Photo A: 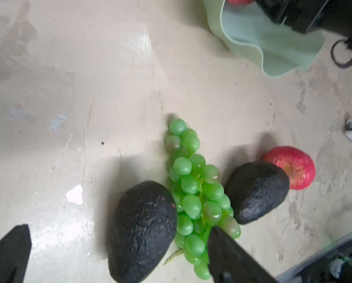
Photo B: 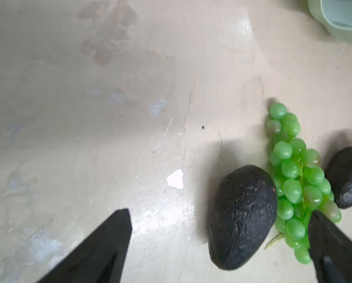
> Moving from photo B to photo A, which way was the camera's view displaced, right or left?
right
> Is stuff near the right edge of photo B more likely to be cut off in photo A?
no
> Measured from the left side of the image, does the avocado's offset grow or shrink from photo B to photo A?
shrink
